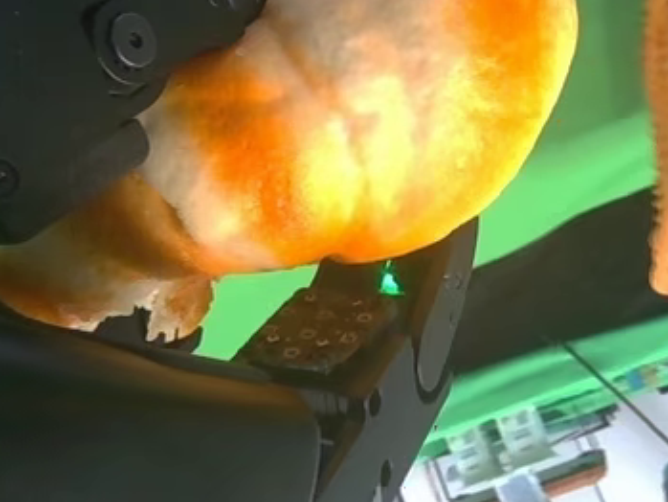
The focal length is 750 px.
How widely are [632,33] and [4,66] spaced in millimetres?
248

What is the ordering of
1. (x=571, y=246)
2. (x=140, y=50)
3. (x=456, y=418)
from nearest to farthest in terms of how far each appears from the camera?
(x=140, y=50) → (x=571, y=246) → (x=456, y=418)

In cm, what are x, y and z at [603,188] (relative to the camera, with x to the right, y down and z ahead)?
(15.3, -3.6, 42.3)

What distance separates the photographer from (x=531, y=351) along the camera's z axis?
778 mm

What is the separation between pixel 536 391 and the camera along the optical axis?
2.555 ft

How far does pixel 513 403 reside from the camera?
2.572ft

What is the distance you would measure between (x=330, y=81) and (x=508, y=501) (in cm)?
79.6

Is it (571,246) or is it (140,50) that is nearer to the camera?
(140,50)

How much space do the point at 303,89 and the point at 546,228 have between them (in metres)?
0.39

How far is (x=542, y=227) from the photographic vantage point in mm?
456

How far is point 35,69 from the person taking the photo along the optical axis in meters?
0.07

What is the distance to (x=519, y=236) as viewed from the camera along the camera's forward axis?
0.46 metres

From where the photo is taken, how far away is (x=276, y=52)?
0.09m

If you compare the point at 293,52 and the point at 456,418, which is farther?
the point at 456,418

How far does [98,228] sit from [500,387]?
0.73m

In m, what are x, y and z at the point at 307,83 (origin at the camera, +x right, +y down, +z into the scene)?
(-0.003, -0.020, 0.089)

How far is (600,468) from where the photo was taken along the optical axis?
89.7 cm

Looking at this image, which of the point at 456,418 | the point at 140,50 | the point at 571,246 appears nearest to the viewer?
the point at 140,50

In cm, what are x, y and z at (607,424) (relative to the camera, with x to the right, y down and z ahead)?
(57.1, 36.1, 158.3)

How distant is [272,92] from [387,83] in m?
0.01

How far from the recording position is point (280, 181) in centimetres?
8.8
